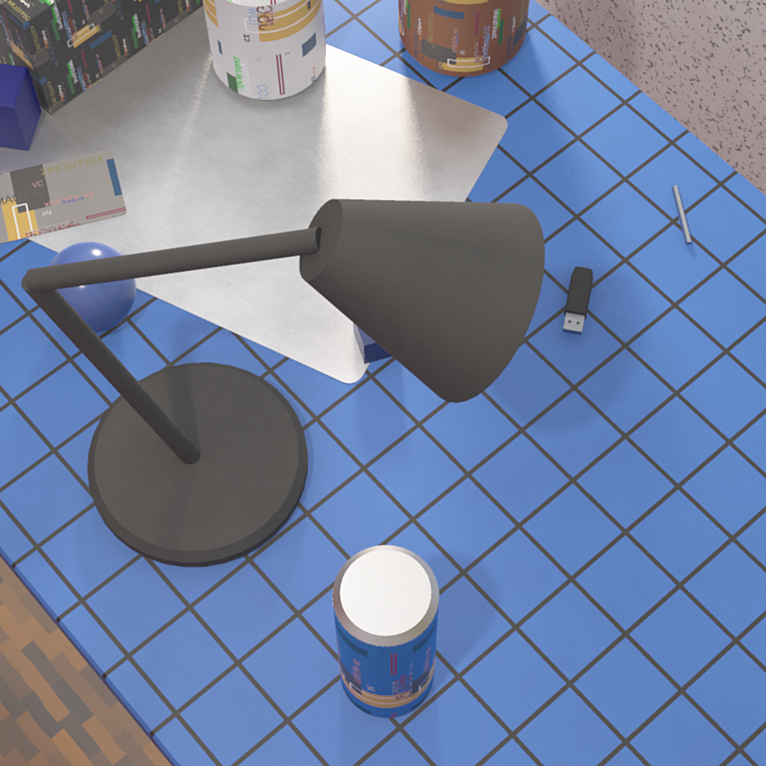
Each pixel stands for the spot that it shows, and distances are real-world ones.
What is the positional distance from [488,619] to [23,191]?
42.0 centimetres

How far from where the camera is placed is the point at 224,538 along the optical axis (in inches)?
37.45

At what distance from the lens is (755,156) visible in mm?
1476

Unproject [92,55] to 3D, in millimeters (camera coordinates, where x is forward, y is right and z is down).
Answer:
(1101, -195, -219)

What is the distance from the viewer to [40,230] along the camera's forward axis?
107.0 centimetres

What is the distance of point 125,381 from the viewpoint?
0.888m

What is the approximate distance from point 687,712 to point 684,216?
329 millimetres

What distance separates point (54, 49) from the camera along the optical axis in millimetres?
1068

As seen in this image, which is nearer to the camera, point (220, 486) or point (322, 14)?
point (220, 486)

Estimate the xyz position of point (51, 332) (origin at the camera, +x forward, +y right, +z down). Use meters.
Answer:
(1.036, -0.209, -0.032)

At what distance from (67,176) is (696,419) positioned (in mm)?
440

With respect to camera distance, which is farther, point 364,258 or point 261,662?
point 261,662

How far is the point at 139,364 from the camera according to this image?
3.363 ft

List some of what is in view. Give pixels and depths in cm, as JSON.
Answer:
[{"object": "plug", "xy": [577, 299], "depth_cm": 103.2}]

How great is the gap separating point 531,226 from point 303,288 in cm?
31.0

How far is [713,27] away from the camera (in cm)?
140.8

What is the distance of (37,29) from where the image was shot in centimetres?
104.3

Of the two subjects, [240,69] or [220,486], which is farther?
[240,69]
